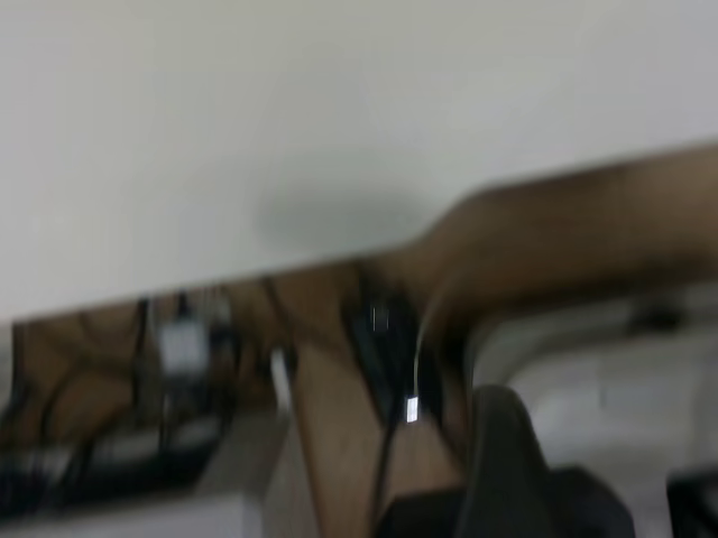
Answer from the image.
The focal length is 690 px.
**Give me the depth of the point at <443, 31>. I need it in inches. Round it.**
15 in

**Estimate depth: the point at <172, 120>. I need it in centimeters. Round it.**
40 cm

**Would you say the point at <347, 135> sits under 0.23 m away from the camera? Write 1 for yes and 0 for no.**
0

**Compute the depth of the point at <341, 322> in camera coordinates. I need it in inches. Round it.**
21 in

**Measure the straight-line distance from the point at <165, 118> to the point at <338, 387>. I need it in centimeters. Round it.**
25 cm

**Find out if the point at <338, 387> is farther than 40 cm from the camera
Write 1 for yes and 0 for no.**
1

